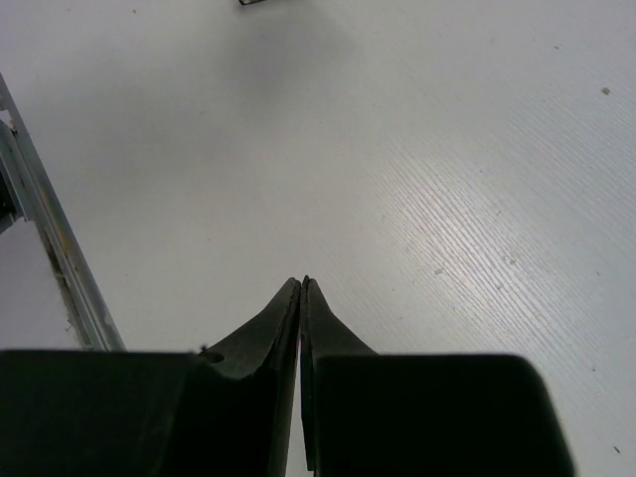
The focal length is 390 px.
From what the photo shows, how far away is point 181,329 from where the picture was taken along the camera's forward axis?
376 millimetres

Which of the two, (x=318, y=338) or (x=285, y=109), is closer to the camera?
(x=318, y=338)

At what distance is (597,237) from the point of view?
29.0 cm

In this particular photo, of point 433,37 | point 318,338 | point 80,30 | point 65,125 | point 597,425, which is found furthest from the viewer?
point 80,30

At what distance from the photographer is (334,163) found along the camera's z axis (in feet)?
1.20

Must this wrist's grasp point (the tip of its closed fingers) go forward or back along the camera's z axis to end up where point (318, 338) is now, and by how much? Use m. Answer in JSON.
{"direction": "back", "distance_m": 0.060}

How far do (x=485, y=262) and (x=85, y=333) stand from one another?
1.318ft

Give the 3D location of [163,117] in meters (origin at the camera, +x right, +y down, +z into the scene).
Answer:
(-0.176, -0.144, 0.440)

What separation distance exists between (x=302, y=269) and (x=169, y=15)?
36.9 centimetres

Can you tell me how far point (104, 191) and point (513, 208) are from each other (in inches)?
16.69

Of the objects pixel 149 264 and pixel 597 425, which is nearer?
pixel 597 425

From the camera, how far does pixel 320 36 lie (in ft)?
1.32

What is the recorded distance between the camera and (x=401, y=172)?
1.133 feet

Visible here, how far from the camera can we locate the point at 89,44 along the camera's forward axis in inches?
19.92

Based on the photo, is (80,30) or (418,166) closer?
(418,166)

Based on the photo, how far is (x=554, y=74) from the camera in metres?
0.33

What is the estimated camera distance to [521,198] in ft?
1.02

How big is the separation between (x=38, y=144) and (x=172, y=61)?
0.21 metres

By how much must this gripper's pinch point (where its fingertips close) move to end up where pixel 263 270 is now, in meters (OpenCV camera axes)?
(-0.045, 0.008, 0.214)

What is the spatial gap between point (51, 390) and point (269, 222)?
0.34 metres

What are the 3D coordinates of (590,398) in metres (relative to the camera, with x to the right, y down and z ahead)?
(0.192, 0.109, 0.270)

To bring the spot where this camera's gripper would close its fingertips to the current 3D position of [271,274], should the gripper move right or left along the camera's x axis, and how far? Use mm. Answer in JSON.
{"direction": "left", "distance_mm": 37}

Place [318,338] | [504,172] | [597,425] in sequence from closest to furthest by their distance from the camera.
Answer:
[318,338]
[597,425]
[504,172]

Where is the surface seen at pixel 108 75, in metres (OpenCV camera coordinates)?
(-0.263, -0.212, 0.483)

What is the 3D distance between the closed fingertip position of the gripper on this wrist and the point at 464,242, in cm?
21.1

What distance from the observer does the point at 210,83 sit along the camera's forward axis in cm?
43.1

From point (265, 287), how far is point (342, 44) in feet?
0.84
